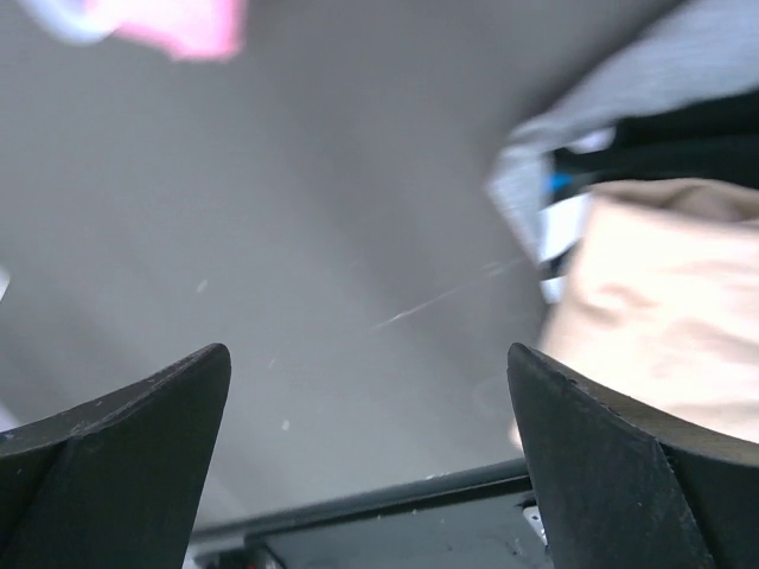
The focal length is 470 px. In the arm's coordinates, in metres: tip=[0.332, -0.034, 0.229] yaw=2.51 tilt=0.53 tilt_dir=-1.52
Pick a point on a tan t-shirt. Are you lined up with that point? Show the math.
Tan t-shirt: at (664, 298)
Going straight down, the gripper lands at: (476, 187)
Offset right in the picture ≈ 0.111 m
Offset up in the picture ≈ -0.021 m
Picture right, in the arm's axes = (cos(yaw), sin(yaw)) = (cos(2.51), sin(2.51)) = (-0.807, 0.590)
Picture up, in the arm's axes = (-sin(yaw), cos(yaw)) = (-0.590, -0.807)
Move = offset right × picture right + offset up × picture up = 0.111 × (-0.807, 0.590) + (-0.021) × (-0.590, -0.807) = (-0.077, 0.082) m
Target = tip + move = (0.332, -0.034) + (-0.077, 0.082) = (0.255, 0.048) m
Distance to move = √((-0.077)² + 0.082²) = 0.112 m
Lined up (within 0.02 m)? 0.112 ≥ 0.02, so no
